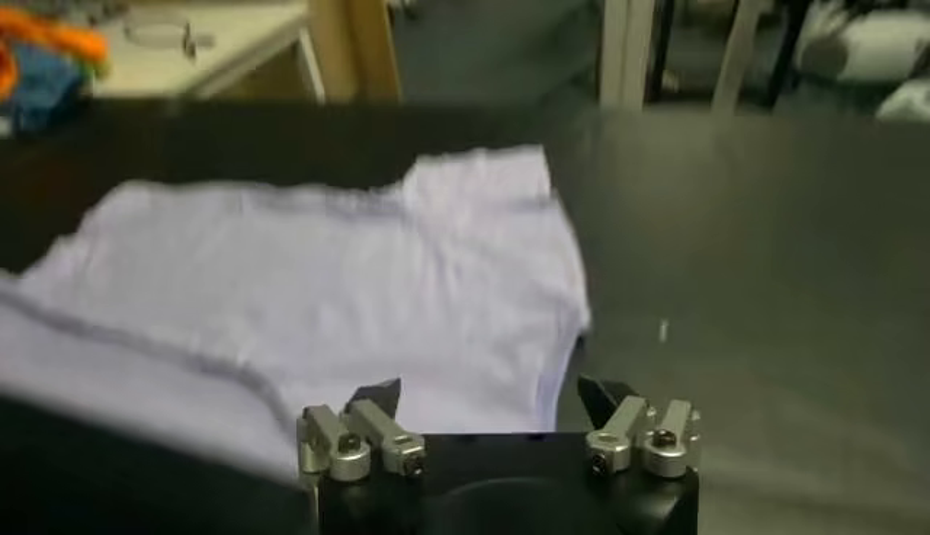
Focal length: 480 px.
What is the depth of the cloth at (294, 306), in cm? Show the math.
True size ≈ 51.9 cm
Opposite edges: (43, 324), (583, 286)
Apparent size = √((583 - 43)² + (324 - 286)²) = 541 px
Distance from the camera = focal length × true size / apparent size = 480 × 51.9 / 541 = 46.0 cm
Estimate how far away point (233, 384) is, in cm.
38.8
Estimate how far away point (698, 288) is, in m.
0.428
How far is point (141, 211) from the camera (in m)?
0.590
